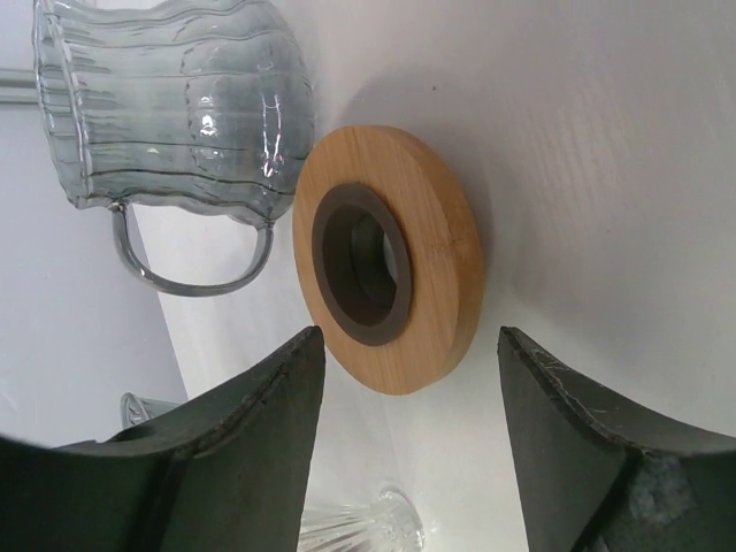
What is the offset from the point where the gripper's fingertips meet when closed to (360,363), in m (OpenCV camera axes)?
(-0.016, 0.017, 0.048)

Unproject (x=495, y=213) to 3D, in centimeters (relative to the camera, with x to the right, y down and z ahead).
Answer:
(4.2, -2.0, 15.7)

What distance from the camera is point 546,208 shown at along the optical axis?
0.463 feet

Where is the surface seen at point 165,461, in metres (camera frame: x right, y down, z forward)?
(-0.022, 0.021, 0.057)

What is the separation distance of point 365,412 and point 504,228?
0.14 metres

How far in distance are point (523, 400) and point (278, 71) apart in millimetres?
167

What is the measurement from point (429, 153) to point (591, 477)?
0.371ft

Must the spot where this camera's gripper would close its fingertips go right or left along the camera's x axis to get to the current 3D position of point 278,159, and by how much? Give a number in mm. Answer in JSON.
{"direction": "left", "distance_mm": 51}

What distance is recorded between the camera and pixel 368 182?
0.563 feet

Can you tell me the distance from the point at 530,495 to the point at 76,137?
19.4 cm

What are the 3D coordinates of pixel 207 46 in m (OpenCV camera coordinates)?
(-0.063, -0.092, 0.204)

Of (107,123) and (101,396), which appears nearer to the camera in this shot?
(107,123)

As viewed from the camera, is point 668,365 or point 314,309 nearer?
point 668,365

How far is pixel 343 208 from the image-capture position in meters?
0.19

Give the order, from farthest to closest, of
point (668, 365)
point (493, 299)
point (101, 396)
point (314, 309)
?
1. point (101, 396)
2. point (314, 309)
3. point (493, 299)
4. point (668, 365)

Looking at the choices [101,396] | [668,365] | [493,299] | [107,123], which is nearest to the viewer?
[668,365]

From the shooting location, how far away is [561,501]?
83mm

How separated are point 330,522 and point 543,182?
0.854 feet

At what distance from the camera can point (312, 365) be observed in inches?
5.10

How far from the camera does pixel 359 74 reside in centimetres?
19.9

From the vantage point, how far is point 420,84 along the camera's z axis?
0.17m

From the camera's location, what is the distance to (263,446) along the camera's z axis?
91 millimetres

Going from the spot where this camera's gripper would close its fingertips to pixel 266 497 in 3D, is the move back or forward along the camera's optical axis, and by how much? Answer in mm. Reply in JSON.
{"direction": "back", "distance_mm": 56}

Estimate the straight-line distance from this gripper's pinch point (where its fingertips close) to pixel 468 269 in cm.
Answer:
2.7

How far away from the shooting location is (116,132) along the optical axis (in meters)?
0.19

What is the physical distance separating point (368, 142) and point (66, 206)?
52.2 cm

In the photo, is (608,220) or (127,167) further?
(127,167)
